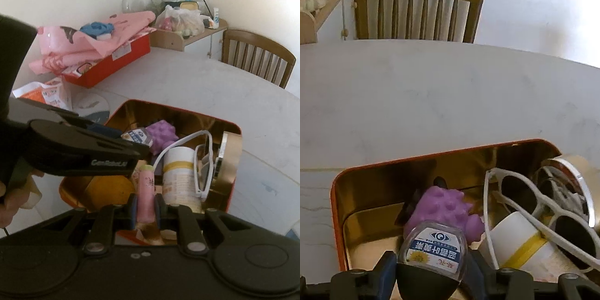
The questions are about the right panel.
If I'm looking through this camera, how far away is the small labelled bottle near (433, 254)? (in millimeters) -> Roughly 148 mm.
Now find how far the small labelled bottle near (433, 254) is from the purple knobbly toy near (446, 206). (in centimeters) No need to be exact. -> Roughly 5 cm.
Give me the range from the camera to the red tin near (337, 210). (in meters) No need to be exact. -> Roughly 0.17 m.
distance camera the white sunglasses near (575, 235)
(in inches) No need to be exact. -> Roughly 7 in.
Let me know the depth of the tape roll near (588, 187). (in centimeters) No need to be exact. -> Roughly 18 cm.
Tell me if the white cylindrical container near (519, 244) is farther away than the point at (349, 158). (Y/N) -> N.
